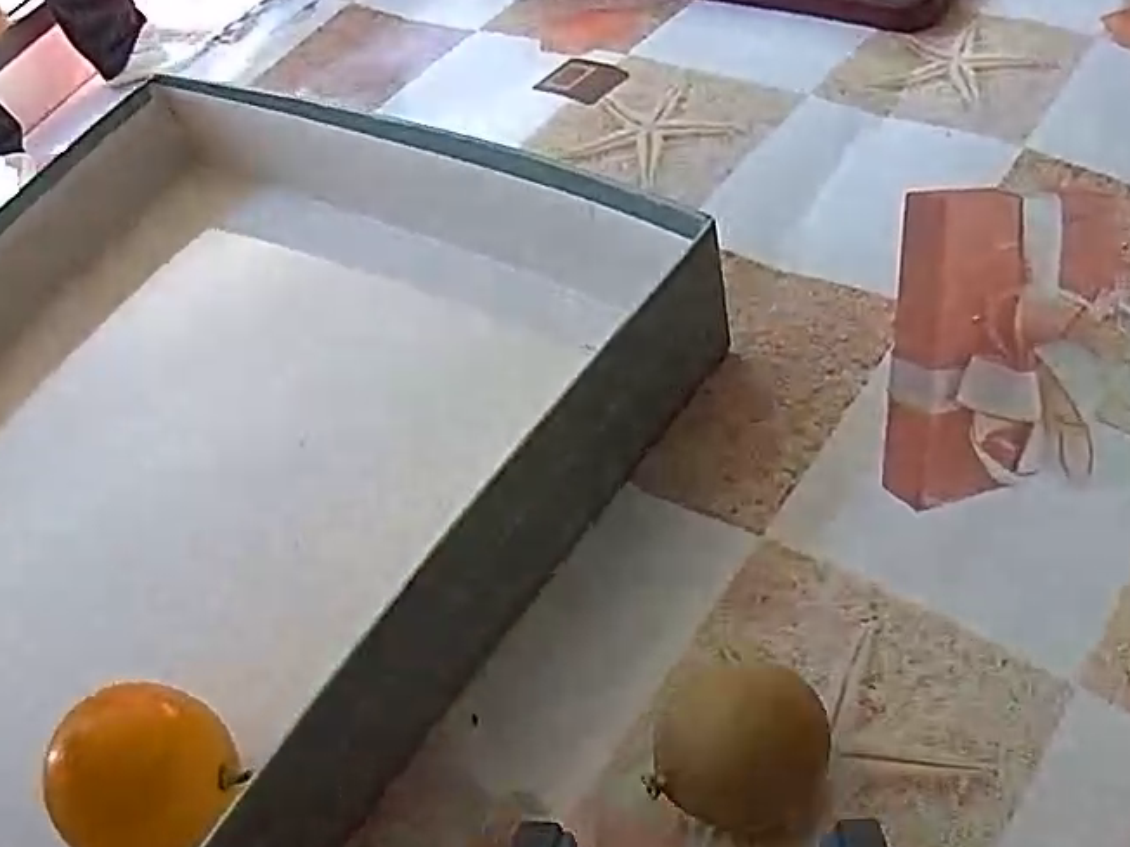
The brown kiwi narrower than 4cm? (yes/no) Yes
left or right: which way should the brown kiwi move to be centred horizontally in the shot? Left
